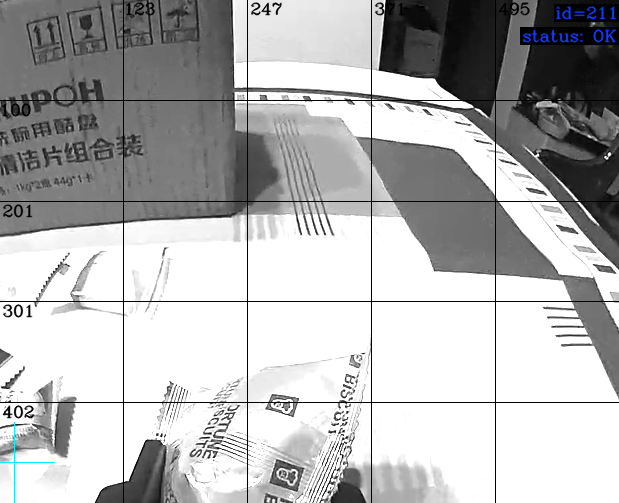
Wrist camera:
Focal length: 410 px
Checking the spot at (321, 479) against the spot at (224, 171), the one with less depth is the spot at (321, 479).
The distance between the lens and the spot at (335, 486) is 8 cm.
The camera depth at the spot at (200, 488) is 8 cm.
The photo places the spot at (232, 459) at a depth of 8 cm.
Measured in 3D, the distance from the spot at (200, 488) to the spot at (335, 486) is 3 cm.
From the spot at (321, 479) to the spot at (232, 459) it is 2 cm.
